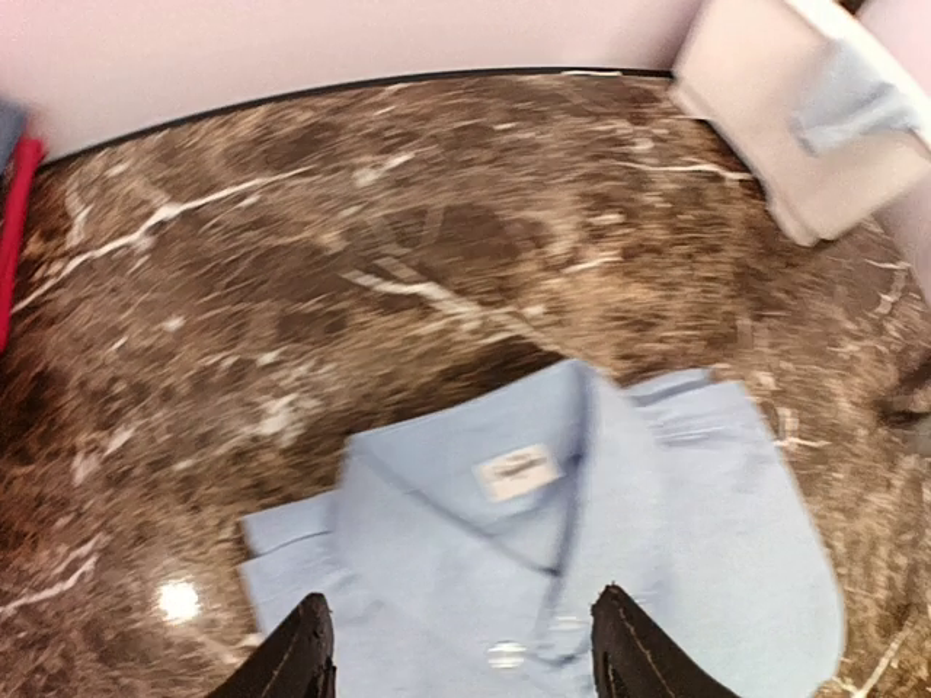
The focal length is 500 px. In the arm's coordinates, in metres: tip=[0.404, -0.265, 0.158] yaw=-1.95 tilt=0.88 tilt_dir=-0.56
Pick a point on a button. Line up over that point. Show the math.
Button: at (505, 655)
Going straight down, the gripper lands at: (407, 594)
Error right in the picture ≈ 0.043 m
Error up in the picture ≈ -0.029 m
Picture right, in the arm's axes = (cos(yaw), sin(yaw)) = (cos(-1.95), sin(-1.95)) = (-0.370, -0.929)
Picture up, in the arm's axes = (-sin(yaw), cos(yaw)) = (0.929, -0.370)
Move = error right · picture right + error up · picture up = 0.043 · (-0.370, -0.929) + (-0.029) · (0.929, -0.370) = (-0.043, -0.029) m
New position = tip + move = (0.404, -0.265) + (-0.043, -0.029) = (0.361, -0.294) m
Length of the move = √((-0.043)² + (-0.029)²) = 0.052 m
Lined up already (within 0.02 m)? 0.052 ≥ 0.02, so no
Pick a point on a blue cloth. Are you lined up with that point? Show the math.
Blue cloth: at (451, 585)
Going straight down, the gripper lands at: (407, 594)
Error right in the picture ≈ 0.018 m
Error up in the picture ≈ 0.004 m
Picture right, in the arm's axes = (cos(yaw), sin(yaw)) = (cos(-1.95), sin(-1.95)) = (-0.370, -0.929)
Picture up, in the arm's axes = (-sin(yaw), cos(yaw)) = (0.929, -0.370)
Move = error right · picture right + error up · picture up = 0.018 · (-0.370, -0.929) + 0.004 · (0.929, -0.370) = (-0.003, -0.018) m
New position = tip + move = (0.404, -0.265) + (-0.003, -0.018) = (0.401, -0.283) m
Length of the move = √((-0.003)² + (-0.018)²) = 0.018 m
Lined up (within 0.02 m)? 0.018 < 0.02, so yes
